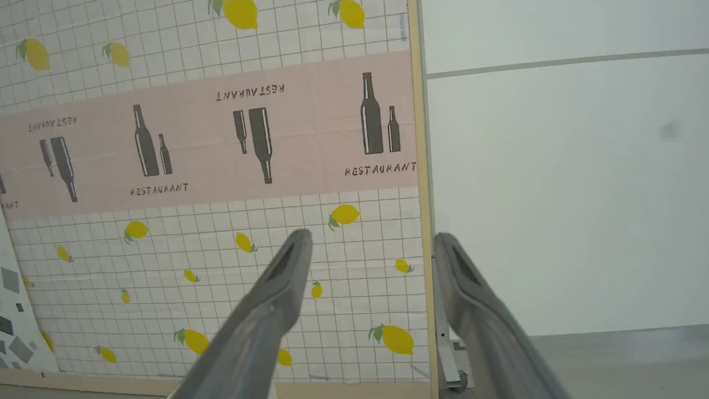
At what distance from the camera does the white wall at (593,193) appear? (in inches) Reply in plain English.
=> The estimated depth of the white wall at (593,193) from the camera is 34.2 in.
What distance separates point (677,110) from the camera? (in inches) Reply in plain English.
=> The image puts point (677,110) at a depth of 31.5 in.
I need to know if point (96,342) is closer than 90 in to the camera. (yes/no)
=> yes
